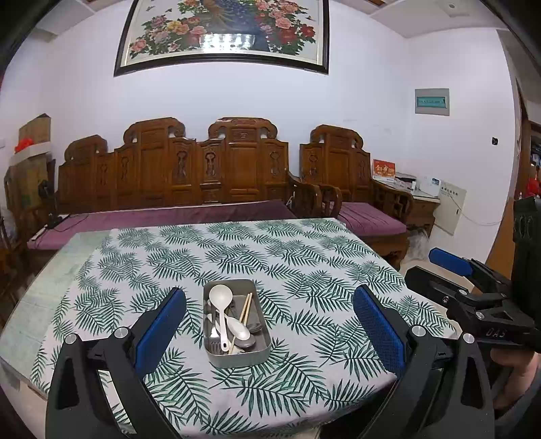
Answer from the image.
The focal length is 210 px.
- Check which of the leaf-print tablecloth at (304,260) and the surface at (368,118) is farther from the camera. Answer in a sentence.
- Seen from the camera, of the leaf-print tablecloth at (304,260) and the surface at (368,118) the further one is the surface at (368,118).
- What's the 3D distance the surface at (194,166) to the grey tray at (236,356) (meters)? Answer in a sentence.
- The real-world distance between the surface at (194,166) and the grey tray at (236,356) is approximately 1.39 m.
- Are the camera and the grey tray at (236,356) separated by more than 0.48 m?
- No
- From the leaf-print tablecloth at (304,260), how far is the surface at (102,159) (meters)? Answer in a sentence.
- The Euclidean distance from the leaf-print tablecloth at (304,260) to the surface at (102,159) measures 1.70 m.
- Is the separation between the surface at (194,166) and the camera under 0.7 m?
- No
